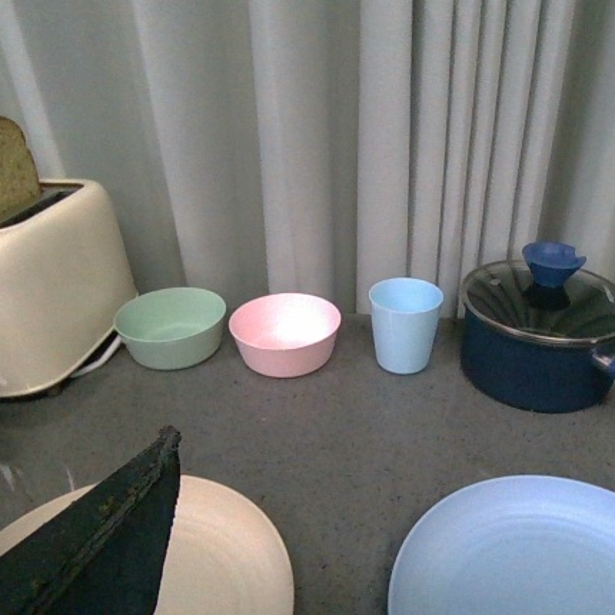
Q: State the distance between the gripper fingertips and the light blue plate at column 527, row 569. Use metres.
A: 0.337 m
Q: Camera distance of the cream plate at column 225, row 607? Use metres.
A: 0.353 m
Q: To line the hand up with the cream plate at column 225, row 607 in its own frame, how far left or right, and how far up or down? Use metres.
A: left by 0.095 m; down by 0.259 m
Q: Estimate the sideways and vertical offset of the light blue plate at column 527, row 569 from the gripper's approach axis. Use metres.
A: right by 0.103 m; down by 0.267 m
